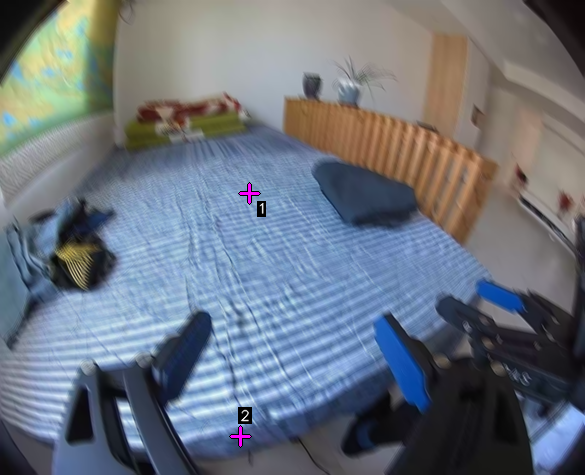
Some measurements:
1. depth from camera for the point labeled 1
619mm
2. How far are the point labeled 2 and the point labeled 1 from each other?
576mm
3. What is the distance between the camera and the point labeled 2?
197mm
